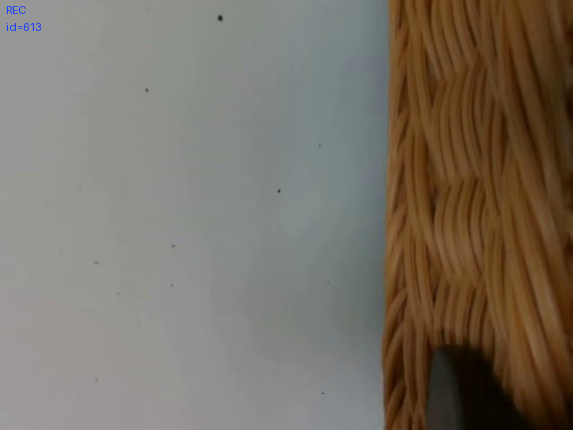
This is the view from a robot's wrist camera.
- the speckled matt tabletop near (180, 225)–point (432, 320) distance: 11.2 centimeters
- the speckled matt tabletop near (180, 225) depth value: 21.9 centimeters
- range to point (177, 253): 21.8 centimeters
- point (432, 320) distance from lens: 14.5 centimeters
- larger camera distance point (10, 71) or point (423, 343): Point (10, 71)
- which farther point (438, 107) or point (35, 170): Point (35, 170)
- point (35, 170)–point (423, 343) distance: 13.8 centimeters
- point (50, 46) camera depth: 19.1 centimeters
